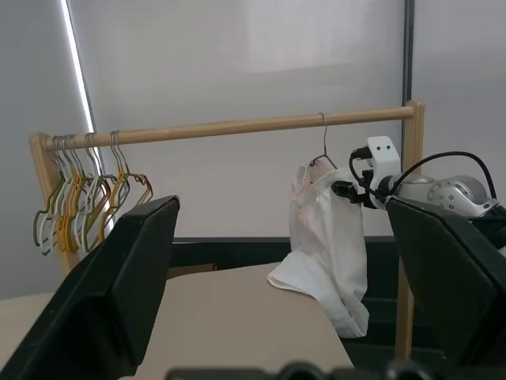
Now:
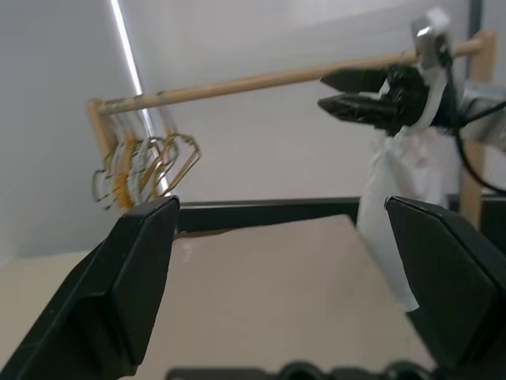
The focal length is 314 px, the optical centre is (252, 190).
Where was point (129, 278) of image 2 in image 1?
on the gripper
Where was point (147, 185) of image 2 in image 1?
[94, 226]
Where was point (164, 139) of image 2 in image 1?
[116, 178]
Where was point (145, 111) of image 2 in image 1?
[95, 149]
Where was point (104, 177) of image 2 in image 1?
[46, 219]
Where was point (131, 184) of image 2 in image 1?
[77, 224]
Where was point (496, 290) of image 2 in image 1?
on the gripper
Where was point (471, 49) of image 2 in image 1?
[405, 114]
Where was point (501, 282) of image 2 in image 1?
on the gripper
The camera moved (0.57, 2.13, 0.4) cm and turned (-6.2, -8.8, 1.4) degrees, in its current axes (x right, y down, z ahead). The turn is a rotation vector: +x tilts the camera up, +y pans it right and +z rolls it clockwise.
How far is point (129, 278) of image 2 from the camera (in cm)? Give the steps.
Same point in image 1: it moves with the camera, so can't triangulate
Estimated depth ≈ 6.6 cm
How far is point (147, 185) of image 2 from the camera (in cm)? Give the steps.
Same point in image 1: (94, 226)
Lens distortion: small
With the camera's turn undone = (94, 226) rotated by (6.2, 8.8, -1.4) degrees = (152, 194)
Parallax in y = 194 - 185 = 9 px, too small to triangulate
Estimated depth ≈ 63.6 cm
